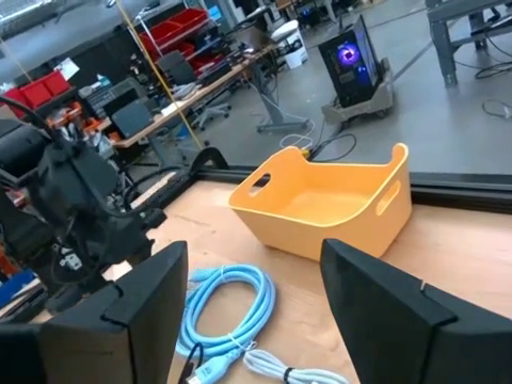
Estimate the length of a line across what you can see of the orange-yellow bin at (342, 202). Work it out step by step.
Physical span ≈ 21.9 cm
Edge pixels: (230, 205), (410, 200)
Span in pixels = √((410 − 230)² + (205 − 200)²) = 180 px
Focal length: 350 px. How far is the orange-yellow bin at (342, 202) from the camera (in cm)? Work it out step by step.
Distance from the camera = focal length × physical span / span in pixels = 350 × 21.9 / 180 = 42.6 cm
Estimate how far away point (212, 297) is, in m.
0.445
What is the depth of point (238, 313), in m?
0.399
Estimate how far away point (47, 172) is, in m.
0.352
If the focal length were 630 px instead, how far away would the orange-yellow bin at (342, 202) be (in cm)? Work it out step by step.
Distance from the camera = focal length × physical span / span in pixels = 630 × 21.9 / 180 = 76.7 cm
